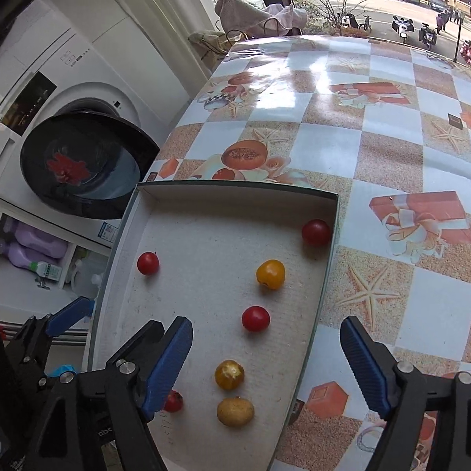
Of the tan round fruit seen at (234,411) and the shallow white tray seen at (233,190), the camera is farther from the shallow white tray.
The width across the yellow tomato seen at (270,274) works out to 2.1 centimeters.
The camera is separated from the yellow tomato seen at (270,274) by 16.8 centimeters.
